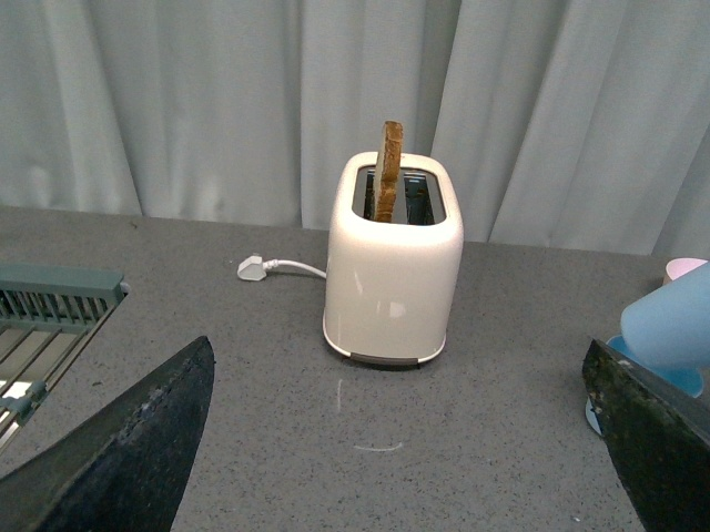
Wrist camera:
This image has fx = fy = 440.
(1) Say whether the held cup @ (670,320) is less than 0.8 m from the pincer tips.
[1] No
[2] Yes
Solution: [2]
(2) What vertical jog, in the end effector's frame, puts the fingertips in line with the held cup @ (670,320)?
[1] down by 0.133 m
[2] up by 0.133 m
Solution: [1]
